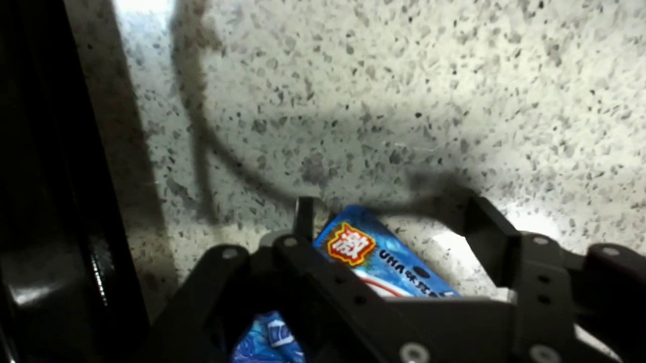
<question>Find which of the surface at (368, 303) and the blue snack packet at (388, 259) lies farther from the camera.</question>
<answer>The blue snack packet at (388, 259)</answer>
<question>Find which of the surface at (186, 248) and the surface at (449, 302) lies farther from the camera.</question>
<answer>The surface at (186, 248)</answer>
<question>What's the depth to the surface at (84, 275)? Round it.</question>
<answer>15 centimetres</answer>
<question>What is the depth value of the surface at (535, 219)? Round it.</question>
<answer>17 centimetres</answer>
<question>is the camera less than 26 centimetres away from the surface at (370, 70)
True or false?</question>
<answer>True</answer>
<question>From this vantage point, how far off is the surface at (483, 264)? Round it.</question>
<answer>15 centimetres</answer>
